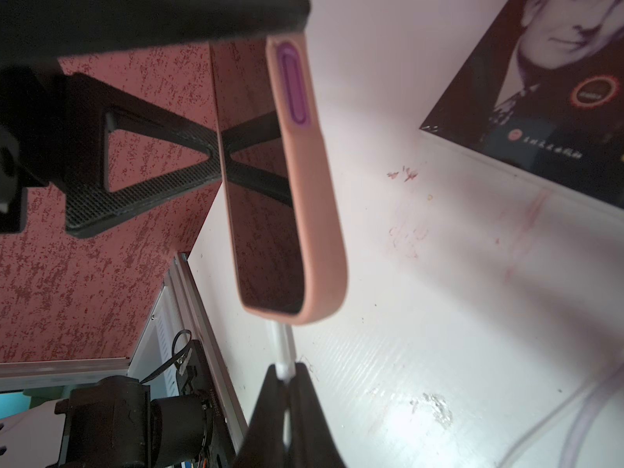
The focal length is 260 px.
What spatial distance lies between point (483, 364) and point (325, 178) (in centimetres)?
16.0

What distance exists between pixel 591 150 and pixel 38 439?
0.406 meters

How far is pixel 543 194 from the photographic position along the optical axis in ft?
0.530

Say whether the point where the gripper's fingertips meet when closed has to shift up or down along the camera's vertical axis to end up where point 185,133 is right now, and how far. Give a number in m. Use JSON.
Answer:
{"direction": "up", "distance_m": 0.095}

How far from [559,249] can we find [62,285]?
0.657 m

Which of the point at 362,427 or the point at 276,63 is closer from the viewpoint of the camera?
the point at 276,63

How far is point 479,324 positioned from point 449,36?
204 mm

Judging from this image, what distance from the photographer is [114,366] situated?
0.557 m

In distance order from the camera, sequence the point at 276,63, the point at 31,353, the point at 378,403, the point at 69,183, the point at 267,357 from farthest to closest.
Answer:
1. the point at 31,353
2. the point at 267,357
3. the point at 378,403
4. the point at 69,183
5. the point at 276,63

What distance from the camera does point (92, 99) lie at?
0.338ft

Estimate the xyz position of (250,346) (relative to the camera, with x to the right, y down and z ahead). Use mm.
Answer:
(-74, 123, 304)

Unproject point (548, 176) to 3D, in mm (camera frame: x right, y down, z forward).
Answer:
(122, -28, 151)

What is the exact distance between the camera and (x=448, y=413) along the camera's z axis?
0.550 ft

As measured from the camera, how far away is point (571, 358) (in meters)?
0.141

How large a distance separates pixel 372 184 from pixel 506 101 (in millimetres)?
99

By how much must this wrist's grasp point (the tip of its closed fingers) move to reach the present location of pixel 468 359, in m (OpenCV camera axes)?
(0.101, 0.019, 0.072)

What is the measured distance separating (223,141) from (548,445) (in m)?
0.207

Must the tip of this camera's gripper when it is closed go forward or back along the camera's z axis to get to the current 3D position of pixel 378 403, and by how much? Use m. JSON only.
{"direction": "forward", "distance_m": 0.099}

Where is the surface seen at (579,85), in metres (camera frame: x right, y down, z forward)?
(0.137, -0.072, 0.150)

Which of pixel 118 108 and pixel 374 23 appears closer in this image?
pixel 118 108

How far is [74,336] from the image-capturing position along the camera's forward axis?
492 mm

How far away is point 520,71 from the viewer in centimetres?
17.0

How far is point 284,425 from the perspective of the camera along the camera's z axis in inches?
2.91

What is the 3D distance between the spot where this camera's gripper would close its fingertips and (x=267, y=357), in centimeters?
20.1

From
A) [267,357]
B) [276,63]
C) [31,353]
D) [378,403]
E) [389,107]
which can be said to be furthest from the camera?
[31,353]

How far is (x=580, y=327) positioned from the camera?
0.465ft

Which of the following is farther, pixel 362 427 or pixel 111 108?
pixel 362 427
